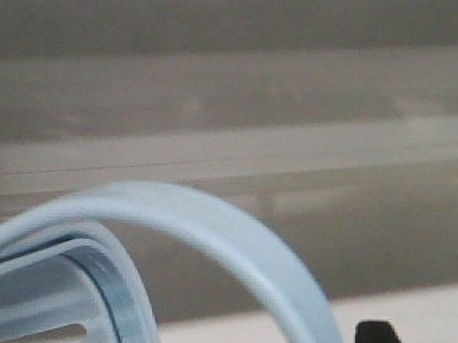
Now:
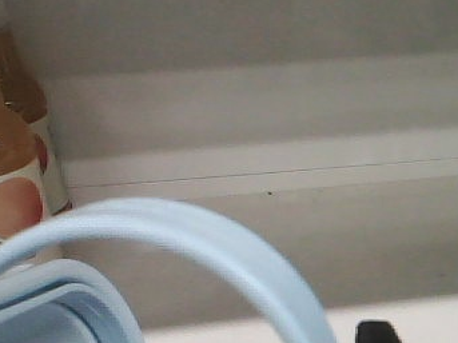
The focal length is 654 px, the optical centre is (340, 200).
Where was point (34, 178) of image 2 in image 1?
out of view
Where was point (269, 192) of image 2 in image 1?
hidden
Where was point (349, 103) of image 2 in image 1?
[223, 98]
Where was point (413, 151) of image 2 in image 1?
[289, 146]
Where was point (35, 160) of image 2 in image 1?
out of view
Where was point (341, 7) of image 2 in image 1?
[214, 1]
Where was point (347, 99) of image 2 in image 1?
[222, 93]
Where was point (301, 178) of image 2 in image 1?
[174, 171]
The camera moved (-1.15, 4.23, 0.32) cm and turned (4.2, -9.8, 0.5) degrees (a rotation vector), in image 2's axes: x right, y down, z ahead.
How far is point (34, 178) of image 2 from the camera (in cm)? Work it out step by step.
Same point in image 1: out of view, so can't triangulate
Depth by eye ≈ 45.0 cm
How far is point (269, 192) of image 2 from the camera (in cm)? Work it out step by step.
Same point in image 1: hidden, so can't triangulate
Depth by eye ≈ 63.3 cm
